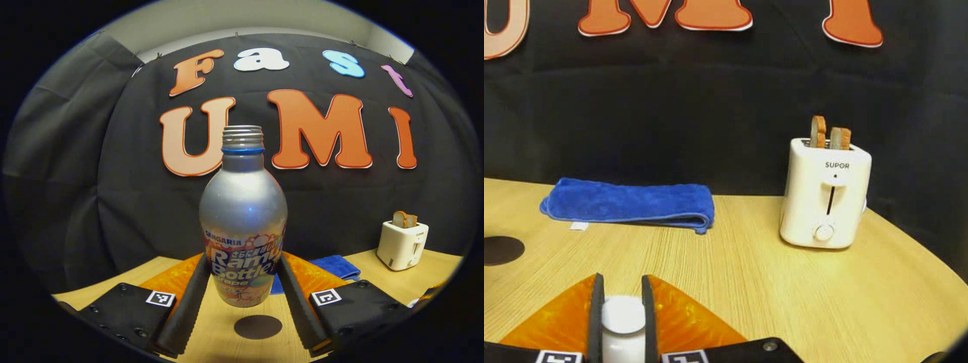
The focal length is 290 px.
How far does the camera sit from the white toaster at pixel (x=825, y=193)? A rough figure will do.
Answer:
~38 cm
Quick one: the spot at pixel (x=852, y=175) nearer the lens than the folded blue towel at pixel (x=630, y=203)?
Answer:
yes
How much distance separates the camera from the coaster at pixel (x=493, y=250)? A rough figure will do.
Answer:
~29 cm
Check: the spot at pixel (x=486, y=74) nearer than 20 cm to camera?
Answer:
no
How much depth separates the counter at pixel (x=756, y=290) from the spot at pixel (x=690, y=220)? A rough figure will do.
Answer:
~17 cm
